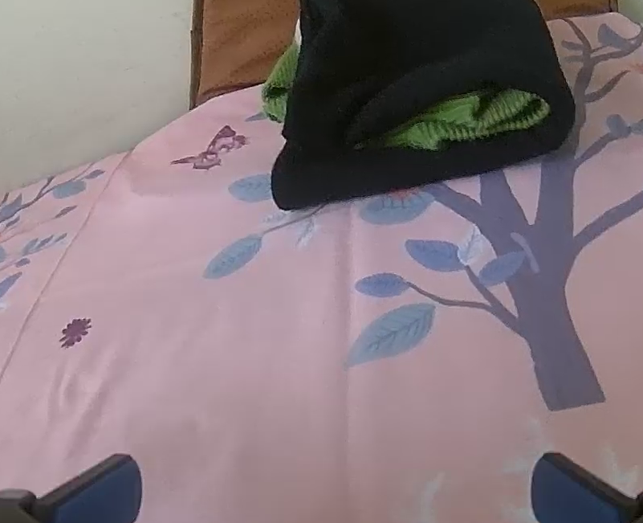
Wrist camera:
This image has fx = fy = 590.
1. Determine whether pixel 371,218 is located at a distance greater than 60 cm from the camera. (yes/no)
no
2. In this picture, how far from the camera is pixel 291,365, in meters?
~0.29 m
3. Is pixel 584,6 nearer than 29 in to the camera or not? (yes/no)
yes
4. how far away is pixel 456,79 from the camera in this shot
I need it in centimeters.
~32 cm
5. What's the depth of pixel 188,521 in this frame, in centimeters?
~24 cm
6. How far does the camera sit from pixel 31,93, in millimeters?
~564 mm
